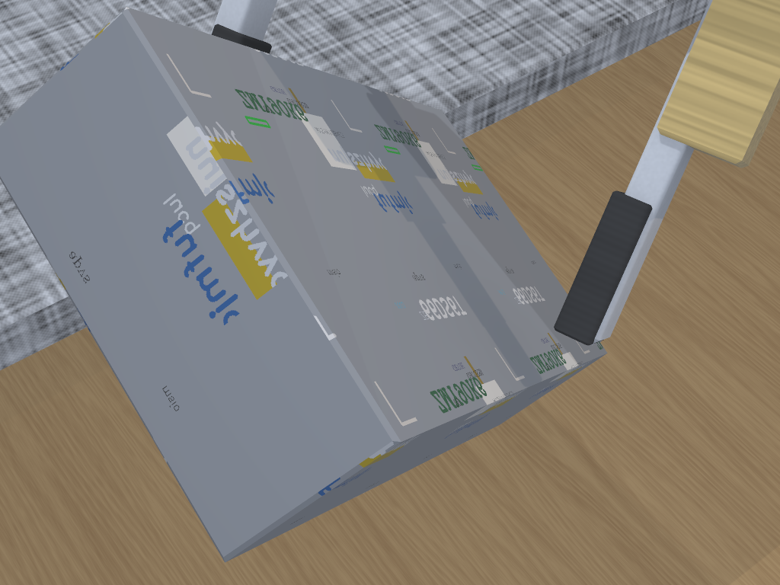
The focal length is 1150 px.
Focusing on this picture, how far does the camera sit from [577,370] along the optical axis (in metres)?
0.31

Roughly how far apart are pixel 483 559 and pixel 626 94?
0.72 metres

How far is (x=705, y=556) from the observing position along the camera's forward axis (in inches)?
43.91

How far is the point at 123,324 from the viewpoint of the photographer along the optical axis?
7.49 inches

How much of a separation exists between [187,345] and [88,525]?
1.00 m

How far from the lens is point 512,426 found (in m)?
1.21

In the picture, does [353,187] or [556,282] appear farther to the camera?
[556,282]

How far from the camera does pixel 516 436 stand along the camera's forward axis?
1.20m

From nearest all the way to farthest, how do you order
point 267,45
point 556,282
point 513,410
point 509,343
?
point 509,343, point 267,45, point 513,410, point 556,282

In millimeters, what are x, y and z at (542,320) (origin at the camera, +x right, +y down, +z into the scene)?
(37, 7, 283)

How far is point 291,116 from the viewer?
0.730ft

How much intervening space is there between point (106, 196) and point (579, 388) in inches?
42.78

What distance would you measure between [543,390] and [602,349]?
3.0 centimetres

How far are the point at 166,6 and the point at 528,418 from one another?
0.69 m

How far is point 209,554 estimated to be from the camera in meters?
1.11

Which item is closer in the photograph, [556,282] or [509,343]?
[509,343]

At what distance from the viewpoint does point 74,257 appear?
0.19m

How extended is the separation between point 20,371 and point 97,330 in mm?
1107

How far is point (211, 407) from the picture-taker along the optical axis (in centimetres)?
18.5

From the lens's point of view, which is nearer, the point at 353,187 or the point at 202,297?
the point at 202,297

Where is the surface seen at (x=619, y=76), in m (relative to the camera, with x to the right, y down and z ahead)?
(0.314, -0.296, 1.580)

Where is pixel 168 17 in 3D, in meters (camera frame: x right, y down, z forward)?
(-0.122, -0.152, 0.637)

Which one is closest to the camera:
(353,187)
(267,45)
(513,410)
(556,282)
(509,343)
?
(353,187)
